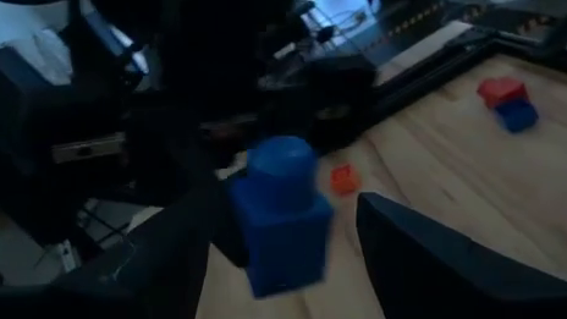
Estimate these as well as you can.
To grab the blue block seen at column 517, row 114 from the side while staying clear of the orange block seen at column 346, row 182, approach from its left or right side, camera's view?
right

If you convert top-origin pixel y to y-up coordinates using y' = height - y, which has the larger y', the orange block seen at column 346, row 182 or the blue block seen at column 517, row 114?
the blue block

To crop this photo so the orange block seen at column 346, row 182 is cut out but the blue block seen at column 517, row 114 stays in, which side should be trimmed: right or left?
left

